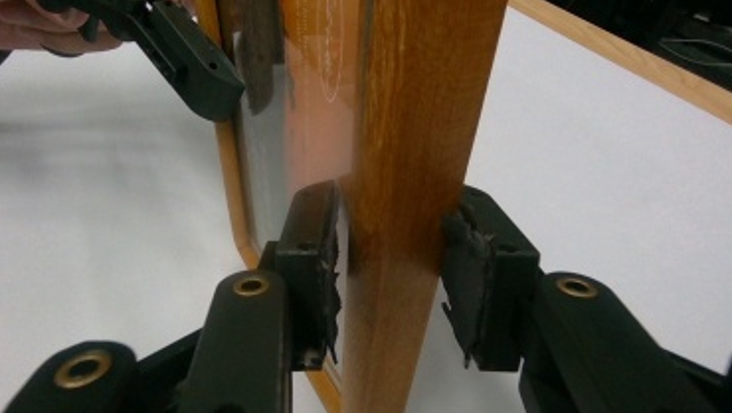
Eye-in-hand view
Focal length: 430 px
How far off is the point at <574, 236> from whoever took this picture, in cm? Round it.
26 cm

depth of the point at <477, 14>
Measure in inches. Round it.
3 in

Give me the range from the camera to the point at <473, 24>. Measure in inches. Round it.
3 in

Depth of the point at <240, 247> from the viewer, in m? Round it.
0.22 m

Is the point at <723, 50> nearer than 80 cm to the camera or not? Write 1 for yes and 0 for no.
0

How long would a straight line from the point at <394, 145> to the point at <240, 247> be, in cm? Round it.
16 cm

